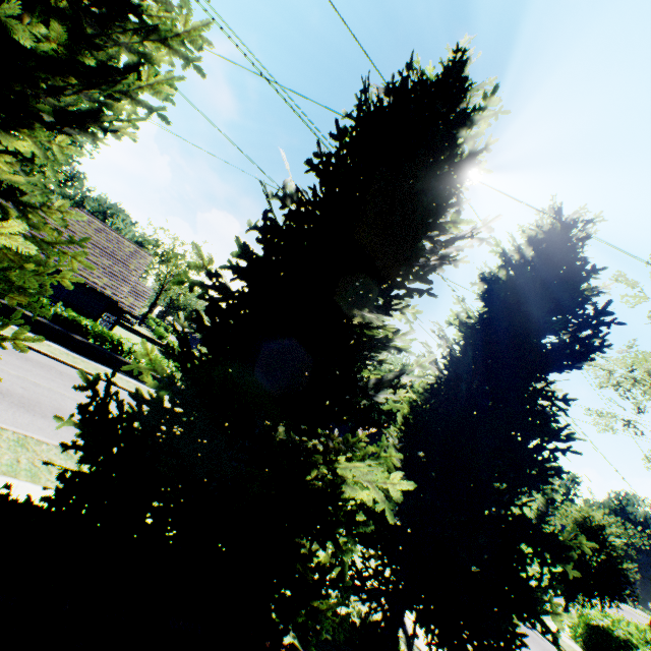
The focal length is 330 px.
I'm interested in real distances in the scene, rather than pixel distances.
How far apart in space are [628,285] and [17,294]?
87.3 feet

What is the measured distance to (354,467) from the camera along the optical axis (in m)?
4.74

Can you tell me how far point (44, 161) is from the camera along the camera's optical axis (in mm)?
3791

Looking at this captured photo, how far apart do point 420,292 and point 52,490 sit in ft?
25.1

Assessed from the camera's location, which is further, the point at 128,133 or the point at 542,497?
the point at 542,497

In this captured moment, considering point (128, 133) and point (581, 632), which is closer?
point (128, 133)

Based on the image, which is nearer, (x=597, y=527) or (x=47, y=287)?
(x=47, y=287)

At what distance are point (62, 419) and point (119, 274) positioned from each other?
2236 centimetres

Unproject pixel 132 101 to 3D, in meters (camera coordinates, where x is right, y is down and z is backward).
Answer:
(-2.38, -2.77, -4.02)

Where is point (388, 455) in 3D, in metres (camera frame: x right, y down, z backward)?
(1.09, 2.26, -5.67)

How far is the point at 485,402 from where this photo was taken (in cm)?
856

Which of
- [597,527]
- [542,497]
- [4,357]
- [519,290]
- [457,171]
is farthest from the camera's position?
[542,497]

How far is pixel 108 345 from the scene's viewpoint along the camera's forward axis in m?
19.8

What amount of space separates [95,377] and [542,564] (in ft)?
25.4

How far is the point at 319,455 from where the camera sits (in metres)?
5.00

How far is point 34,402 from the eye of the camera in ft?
31.2

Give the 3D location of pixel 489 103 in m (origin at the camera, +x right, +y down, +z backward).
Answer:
(2.73, -3.69, -5.40)

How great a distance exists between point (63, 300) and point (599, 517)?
31671 mm

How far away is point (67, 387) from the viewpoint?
12.2 metres

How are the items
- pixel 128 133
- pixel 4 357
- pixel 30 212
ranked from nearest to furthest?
pixel 30 212, pixel 128 133, pixel 4 357

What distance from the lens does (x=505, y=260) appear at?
920 cm

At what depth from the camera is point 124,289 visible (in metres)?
22.0

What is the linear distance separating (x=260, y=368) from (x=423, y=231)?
338 centimetres
